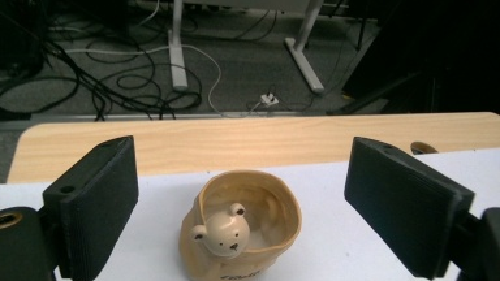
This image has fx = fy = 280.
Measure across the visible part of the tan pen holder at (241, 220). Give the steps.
Real span ≈ 10.4 cm
Edge pixels: (189, 274), (282, 181)
Apparent span = sqrt((282 - 189)^2 + (274 - 181)^2) = 132 px
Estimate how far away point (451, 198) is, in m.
0.066
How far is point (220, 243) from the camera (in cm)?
16.3
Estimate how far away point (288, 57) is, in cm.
172.5
